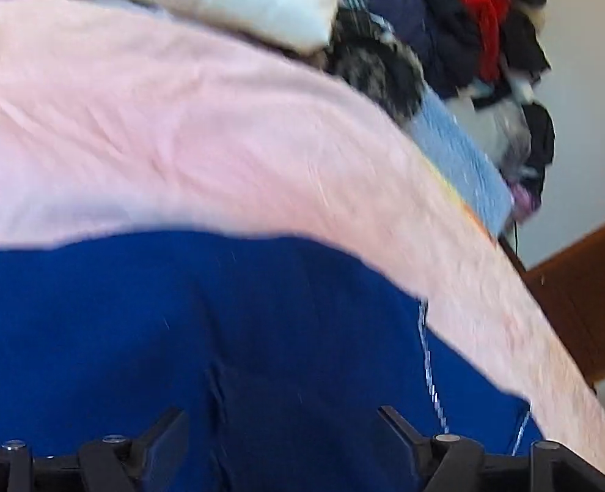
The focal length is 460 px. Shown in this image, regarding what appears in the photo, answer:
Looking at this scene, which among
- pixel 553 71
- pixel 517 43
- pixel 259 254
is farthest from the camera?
pixel 553 71

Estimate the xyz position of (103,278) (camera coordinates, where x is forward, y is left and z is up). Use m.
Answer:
(0.195, 0.091, -0.013)

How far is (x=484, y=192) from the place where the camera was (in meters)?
0.768

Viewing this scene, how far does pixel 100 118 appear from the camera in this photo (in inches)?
10.21

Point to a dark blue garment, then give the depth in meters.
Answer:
[103, 352], 0.173 meters

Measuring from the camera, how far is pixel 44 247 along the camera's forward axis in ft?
0.616

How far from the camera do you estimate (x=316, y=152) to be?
37.6cm

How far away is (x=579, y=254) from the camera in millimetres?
2073

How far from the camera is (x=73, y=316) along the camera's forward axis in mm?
176

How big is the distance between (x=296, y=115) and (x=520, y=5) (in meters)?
1.560

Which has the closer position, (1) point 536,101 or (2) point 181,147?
(2) point 181,147

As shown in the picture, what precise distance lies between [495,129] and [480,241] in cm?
125.1

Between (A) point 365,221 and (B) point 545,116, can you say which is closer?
(A) point 365,221

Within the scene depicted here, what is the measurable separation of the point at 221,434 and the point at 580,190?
232.0 cm

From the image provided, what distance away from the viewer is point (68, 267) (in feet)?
0.616

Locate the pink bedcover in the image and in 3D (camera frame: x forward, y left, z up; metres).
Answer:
(73,120), at (0.242, 0.134, 0.079)

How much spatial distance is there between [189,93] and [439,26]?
1.254 metres

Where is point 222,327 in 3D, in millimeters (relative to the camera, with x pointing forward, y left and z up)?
(220, 39, -40)

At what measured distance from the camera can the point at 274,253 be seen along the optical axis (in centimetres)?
26.2
